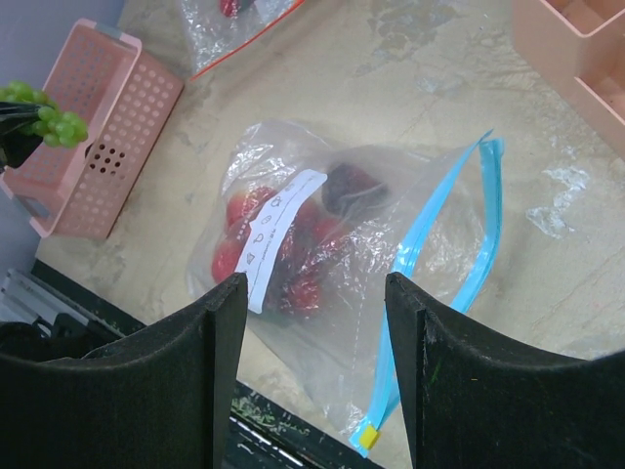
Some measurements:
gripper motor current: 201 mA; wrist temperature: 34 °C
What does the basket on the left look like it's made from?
It looks like it's made of pink plastic.
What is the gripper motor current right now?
The gripper motor current is 201 mA.
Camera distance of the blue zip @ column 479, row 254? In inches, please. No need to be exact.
Its depth is about 12 inches.
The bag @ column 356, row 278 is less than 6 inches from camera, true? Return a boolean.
false
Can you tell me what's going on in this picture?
Two dark gripper fingers are above a clear zip bag holding red and dark items on a pale tabletop, with pink containers, another bag and something green and bumpy around it.
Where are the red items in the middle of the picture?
They are inside the clear bag lying on the table.
